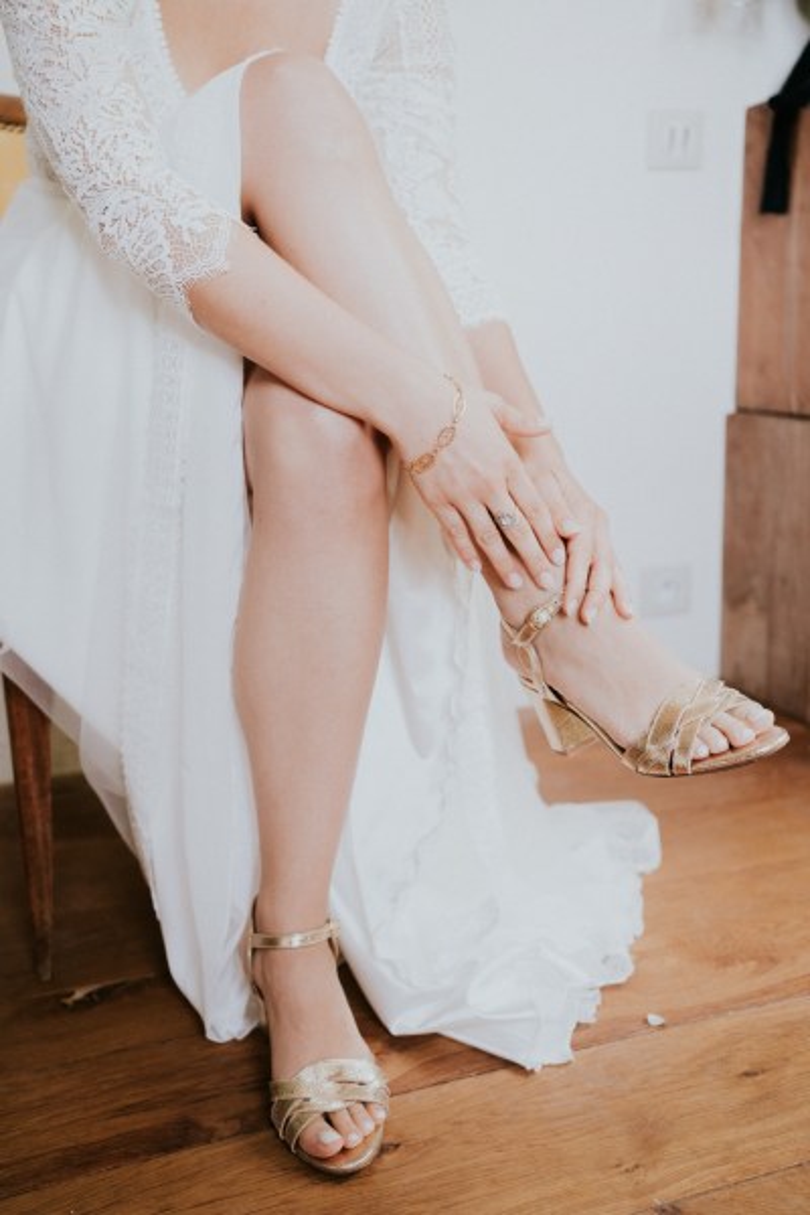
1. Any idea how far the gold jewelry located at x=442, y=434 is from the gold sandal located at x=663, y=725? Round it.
~1 foot
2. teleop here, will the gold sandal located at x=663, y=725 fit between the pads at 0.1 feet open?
nope
